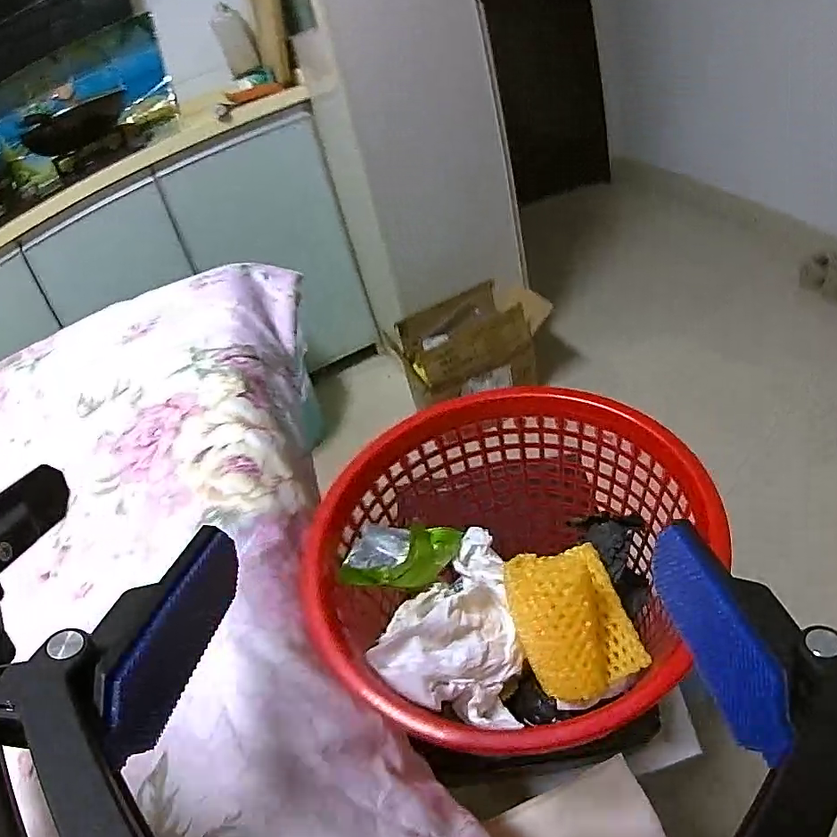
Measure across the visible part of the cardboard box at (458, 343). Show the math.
Physical span ≈ 30.8 cm
Endpoints: (401, 356), (541, 325)
Span in pixels = √((541 - 401)² + (356 - 325)²) = 143 px
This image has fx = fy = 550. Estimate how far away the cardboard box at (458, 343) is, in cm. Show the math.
Distance = focal length · physical span / span in pixels = 550 · 30.8 / 143 = 118.5 cm
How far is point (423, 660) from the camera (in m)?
0.241
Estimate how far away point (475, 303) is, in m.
1.225
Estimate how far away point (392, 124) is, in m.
0.953
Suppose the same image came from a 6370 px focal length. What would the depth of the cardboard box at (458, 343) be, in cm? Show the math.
Distance = focal length · physical span / span in pixels = 6370 · 30.8 / 143 = 1372.0 cm
